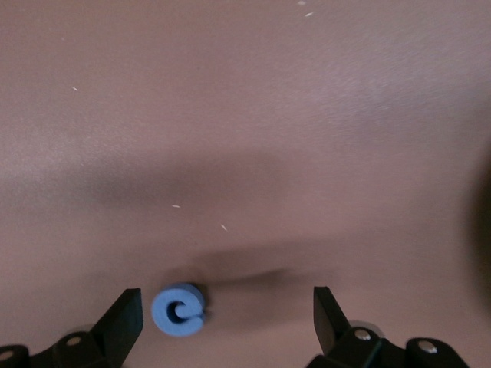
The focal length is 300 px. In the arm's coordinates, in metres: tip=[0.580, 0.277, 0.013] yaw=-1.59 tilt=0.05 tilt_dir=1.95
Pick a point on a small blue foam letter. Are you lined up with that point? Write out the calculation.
Small blue foam letter: pixel (179, 310)
Where the gripper would land: (230, 277)
Offset right in the picture ≈ -0.032 m
Offset up in the picture ≈ -0.018 m
Picture right, in the arm's axes = (cos(yaw), sin(yaw)) = (cos(-1.59), sin(-1.59)) = (-0.019, -1.000)
Picture up, in the arm's axes = (-sin(yaw), cos(yaw)) = (1.000, -0.019)
Move = offset right · picture right + offset up · picture up = -0.032 · (-0.019, -1.000) + (-0.018) · (1.000, -0.019) = (-0.017, 0.032) m
Target = tip + move = (0.580, 0.277) + (-0.017, 0.032) = (0.563, 0.309) m
Distance to move = √((-0.017)² + 0.032²) = 0.036 m
Lined up (within 0.02 m)? 0.036 ≥ 0.02, so no
